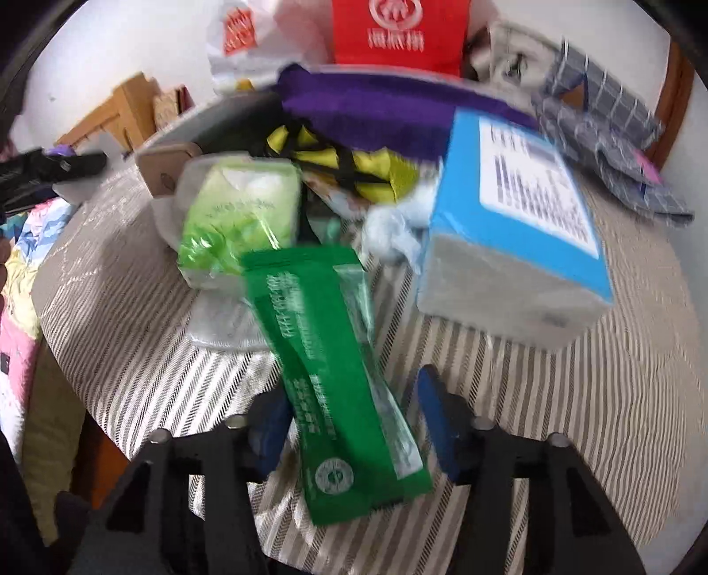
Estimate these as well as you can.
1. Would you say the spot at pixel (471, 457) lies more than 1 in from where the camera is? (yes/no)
Yes.
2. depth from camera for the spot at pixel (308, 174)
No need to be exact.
The distance between the camera and the spot at pixel (308, 174) comes out to 6 in.
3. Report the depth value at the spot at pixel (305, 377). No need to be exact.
The distance from the camera to the spot at pixel (305, 377) is 4 in.
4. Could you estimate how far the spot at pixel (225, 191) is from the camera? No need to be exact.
The spot at pixel (225, 191) is at a depth of 5 in.
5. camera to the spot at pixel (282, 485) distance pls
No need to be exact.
Measured from the camera, the spot at pixel (282, 485) is 4 in away.
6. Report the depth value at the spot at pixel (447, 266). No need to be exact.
The scene depth at the spot at pixel (447, 266) is 4 in.
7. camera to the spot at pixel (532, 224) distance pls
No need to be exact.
The camera sees the spot at pixel (532, 224) at a depth of 4 in.
